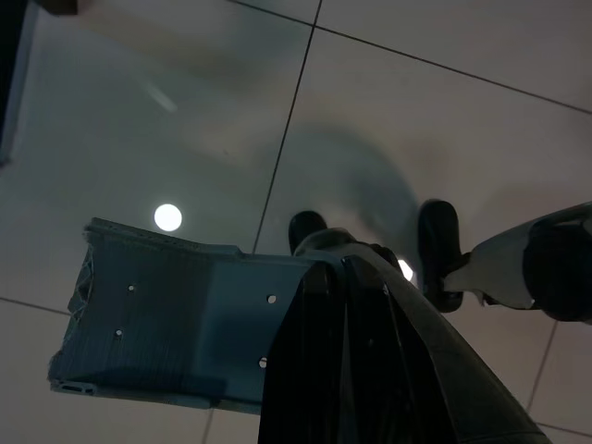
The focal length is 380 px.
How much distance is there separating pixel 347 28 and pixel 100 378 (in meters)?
0.668

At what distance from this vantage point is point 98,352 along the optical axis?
108 mm

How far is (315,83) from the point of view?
2.124 ft

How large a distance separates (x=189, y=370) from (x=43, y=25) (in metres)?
0.722

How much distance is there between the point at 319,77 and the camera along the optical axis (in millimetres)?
648

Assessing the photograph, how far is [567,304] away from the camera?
0.331 m

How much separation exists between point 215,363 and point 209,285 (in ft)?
0.078

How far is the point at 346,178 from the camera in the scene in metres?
0.657

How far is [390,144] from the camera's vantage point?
2.172ft

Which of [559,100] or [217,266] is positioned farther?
[559,100]

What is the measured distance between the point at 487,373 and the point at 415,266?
0.604m

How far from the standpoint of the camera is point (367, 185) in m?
0.661

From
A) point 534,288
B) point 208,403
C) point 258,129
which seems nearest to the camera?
point 208,403

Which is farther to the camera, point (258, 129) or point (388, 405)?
point (258, 129)

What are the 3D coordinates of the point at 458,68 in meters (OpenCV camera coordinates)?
(0.273, -0.259, 0.672)

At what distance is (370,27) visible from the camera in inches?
25.69

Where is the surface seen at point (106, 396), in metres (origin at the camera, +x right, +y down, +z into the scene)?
(-0.059, 0.054, 0.110)

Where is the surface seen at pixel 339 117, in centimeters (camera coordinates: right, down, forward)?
(6.0, -16.8, 65.2)

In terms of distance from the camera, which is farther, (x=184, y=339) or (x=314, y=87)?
(x=314, y=87)

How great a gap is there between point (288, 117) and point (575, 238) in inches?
17.79

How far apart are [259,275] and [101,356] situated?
0.167 ft

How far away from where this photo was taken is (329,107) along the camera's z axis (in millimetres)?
650

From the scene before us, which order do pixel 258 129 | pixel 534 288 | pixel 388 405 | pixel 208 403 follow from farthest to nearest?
1. pixel 258 129
2. pixel 534 288
3. pixel 208 403
4. pixel 388 405
